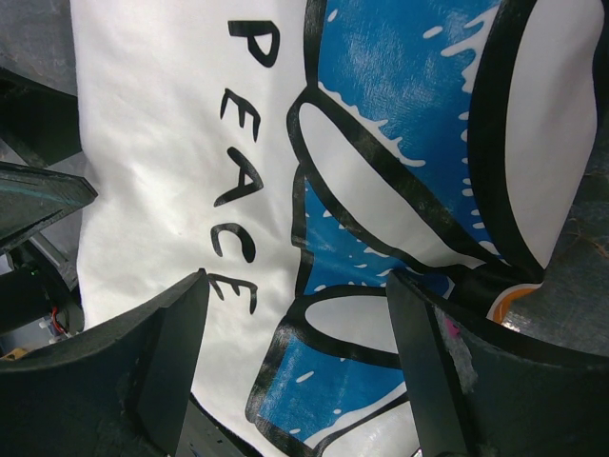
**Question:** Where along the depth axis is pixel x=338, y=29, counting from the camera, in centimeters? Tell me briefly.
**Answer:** The distance between the lens and pixel x=338, y=29 is 10.3 centimeters.

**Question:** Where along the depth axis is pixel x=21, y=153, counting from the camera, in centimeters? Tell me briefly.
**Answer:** The distance between the lens and pixel x=21, y=153 is 24.0 centimeters.

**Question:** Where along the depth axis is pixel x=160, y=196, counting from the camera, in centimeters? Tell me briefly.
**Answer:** The distance between the lens and pixel x=160, y=196 is 17.5 centimeters.

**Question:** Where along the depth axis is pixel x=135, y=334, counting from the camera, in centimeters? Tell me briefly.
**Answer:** The distance between the lens and pixel x=135, y=334 is 8.6 centimeters.

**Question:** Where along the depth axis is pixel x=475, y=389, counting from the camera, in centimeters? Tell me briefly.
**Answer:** The distance between the lens and pixel x=475, y=389 is 7.6 centimeters.

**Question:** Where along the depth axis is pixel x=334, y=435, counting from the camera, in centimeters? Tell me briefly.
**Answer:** The distance between the lens and pixel x=334, y=435 is 15.4 centimeters.

